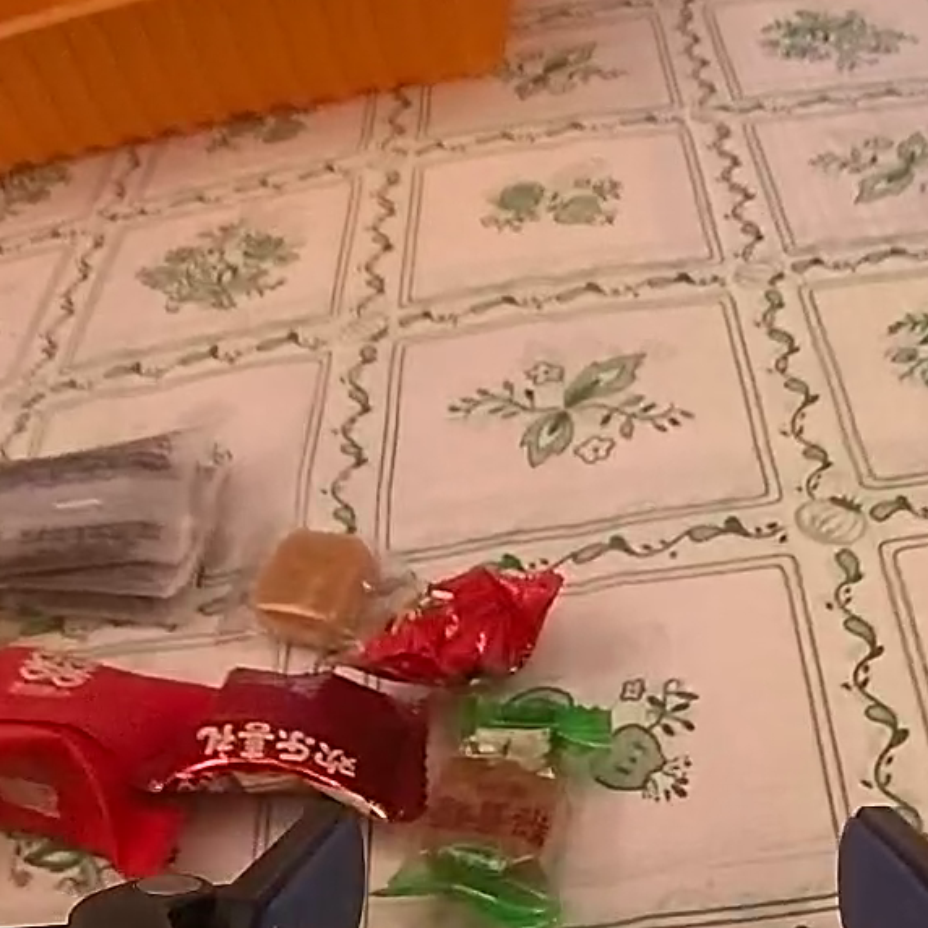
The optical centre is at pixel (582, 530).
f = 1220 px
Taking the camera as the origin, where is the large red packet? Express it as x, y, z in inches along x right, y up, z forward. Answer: (-4.1, -1.6, 8.0)
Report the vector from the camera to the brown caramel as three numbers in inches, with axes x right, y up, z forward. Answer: (-2.2, -0.3, 9.4)
